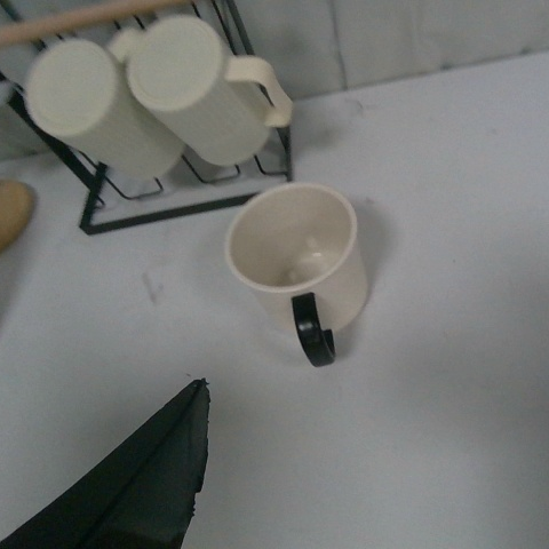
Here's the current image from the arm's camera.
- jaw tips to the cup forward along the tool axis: 28.8 cm.
